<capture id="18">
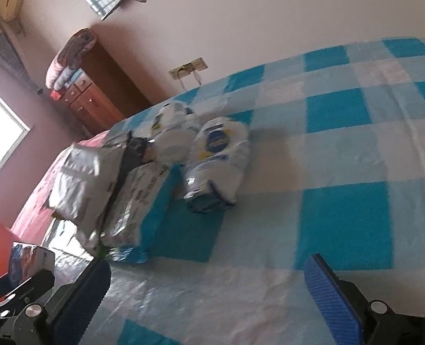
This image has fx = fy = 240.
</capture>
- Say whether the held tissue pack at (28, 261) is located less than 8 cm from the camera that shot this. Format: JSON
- {"answer": false}
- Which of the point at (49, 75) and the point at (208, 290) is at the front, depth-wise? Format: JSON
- {"answer": "point at (208, 290)"}
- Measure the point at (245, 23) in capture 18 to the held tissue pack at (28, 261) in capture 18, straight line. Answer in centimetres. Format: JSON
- {"answer_cm": 142.2}
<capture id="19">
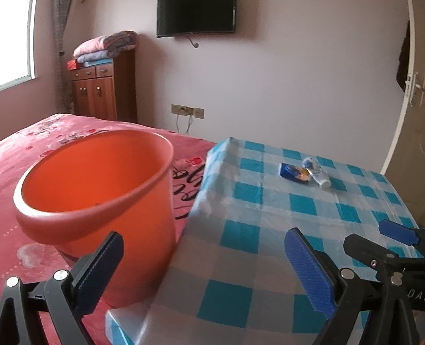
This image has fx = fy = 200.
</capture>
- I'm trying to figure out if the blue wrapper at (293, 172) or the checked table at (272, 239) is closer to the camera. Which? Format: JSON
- {"answer": "checked table"}
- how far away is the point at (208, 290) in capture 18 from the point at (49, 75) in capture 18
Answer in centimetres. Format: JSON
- {"answer_cm": 233.6}
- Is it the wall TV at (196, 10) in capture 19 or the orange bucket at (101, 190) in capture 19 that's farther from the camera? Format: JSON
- {"answer": "wall TV"}
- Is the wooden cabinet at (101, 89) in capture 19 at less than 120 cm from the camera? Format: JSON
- {"answer": false}
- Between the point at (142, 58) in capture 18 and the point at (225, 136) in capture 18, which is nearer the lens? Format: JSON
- {"answer": "point at (225, 136) in capture 18"}
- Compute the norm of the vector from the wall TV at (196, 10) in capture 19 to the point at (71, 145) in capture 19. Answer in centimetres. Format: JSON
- {"answer_cm": 155.2}
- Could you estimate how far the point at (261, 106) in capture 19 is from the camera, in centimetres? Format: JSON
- {"answer_cm": 150.3}
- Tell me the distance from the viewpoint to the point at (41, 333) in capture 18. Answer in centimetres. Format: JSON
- {"answer_cm": 5.0}
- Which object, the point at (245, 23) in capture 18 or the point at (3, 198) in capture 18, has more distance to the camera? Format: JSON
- {"answer": "point at (3, 198) in capture 18"}
